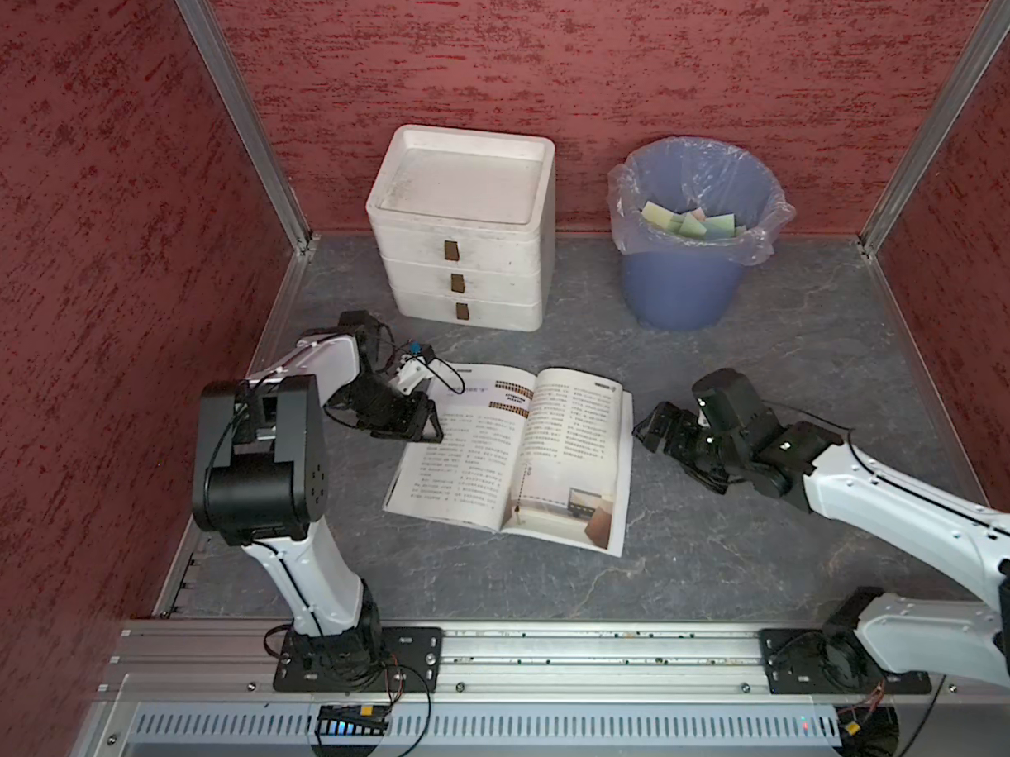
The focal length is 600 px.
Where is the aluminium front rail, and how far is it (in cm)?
(497, 666), 76.7 cm
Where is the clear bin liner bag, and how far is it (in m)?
(670, 174), 1.006 m
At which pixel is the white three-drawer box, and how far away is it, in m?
(464, 223), 0.907 m
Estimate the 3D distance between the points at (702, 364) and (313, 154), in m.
0.807
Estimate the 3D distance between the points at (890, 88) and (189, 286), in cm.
117.1
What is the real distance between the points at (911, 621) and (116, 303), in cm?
96.8
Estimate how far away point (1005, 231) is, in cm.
90.6
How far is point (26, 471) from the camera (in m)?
0.629
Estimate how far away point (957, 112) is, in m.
1.012
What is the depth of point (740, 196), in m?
0.990
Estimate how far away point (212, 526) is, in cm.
49.3
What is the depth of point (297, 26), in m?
0.930
